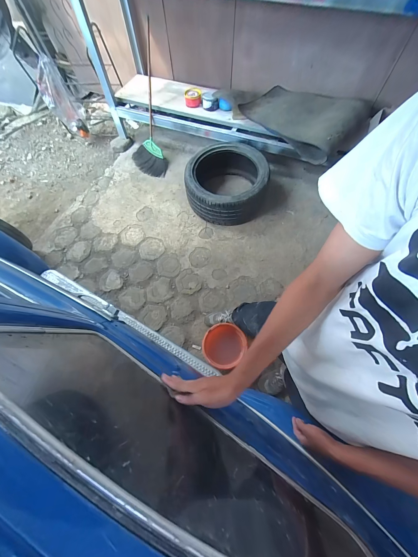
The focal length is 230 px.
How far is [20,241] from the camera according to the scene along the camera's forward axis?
148.6cm

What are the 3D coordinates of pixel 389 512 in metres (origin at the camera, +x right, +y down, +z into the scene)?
(0.403, 0.524, 0.511)

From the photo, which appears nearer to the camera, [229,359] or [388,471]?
[388,471]

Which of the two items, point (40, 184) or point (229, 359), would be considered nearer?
point (229, 359)

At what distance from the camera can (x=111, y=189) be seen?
6.478 ft

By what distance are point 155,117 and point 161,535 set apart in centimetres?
234.1

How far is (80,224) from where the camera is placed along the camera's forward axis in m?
1.828

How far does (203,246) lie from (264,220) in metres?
0.514

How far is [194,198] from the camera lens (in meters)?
1.606

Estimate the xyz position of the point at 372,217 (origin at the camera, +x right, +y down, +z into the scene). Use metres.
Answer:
(0.177, -0.066, 0.247)

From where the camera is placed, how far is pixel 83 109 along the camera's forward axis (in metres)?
2.160

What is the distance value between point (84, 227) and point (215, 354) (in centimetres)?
142.6

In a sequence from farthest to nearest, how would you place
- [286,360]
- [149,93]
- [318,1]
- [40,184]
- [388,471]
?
[40,184]
[149,93]
[318,1]
[286,360]
[388,471]

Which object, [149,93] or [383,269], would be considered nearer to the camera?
[383,269]

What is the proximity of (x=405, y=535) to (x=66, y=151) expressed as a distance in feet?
10.360

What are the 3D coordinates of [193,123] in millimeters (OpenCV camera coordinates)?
(-125, -1240, 1832)

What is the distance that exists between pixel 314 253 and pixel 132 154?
1.830 m

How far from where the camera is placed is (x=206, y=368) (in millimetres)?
1142

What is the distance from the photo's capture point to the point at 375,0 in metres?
0.854

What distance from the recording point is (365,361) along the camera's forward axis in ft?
1.024

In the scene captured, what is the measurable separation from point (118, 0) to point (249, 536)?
3015 millimetres

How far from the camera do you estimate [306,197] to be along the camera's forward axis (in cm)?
175.1

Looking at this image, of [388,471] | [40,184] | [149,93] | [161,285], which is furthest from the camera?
[40,184]
